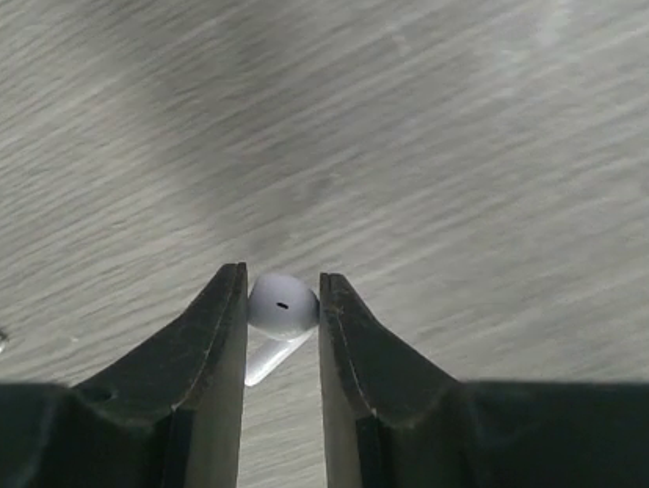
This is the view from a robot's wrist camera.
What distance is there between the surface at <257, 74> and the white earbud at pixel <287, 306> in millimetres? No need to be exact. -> 62 mm
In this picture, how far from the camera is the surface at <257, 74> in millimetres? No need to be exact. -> 158 mm
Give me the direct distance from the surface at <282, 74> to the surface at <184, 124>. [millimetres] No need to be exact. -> 31 mm
